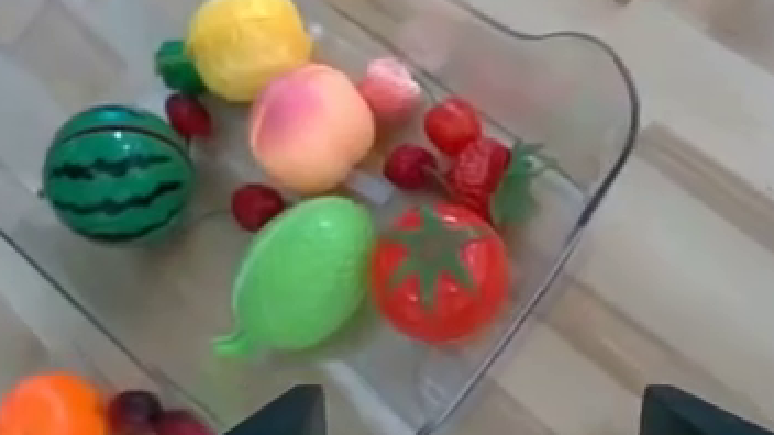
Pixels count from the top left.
Before I do anything, I need to know how wide the green fruit at [297, 286] is. [m]
0.050m
How far apart, point to point, are the green fruit at [297, 286] and the tomato at [440, 266] in m?
0.059m
Looking at the picture, what's the actual width of the tomato at [440, 266] in m?
0.052m
whats closer to the camera the yellow fruit at [249, 40] or the tomato at [440, 266]
the tomato
